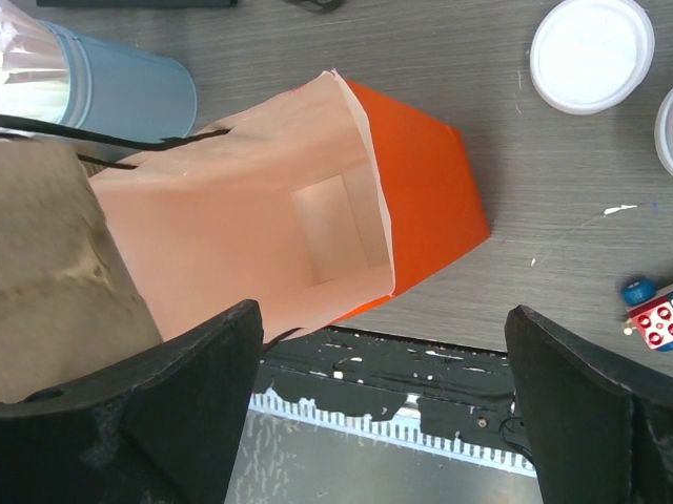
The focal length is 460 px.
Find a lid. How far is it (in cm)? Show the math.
Pixel: (593, 39)
Opposite edges: (530, 57), (651, 57)
Size in the image = 651 − 530 = 121 px
Actual size ≈ 9.2 cm
Distance = focal length × actual size / size in the image = 460 × 9.2 / 121 = 35.0 cm
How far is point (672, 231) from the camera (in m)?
0.40
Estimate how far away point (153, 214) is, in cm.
31.5
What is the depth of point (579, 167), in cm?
41.4
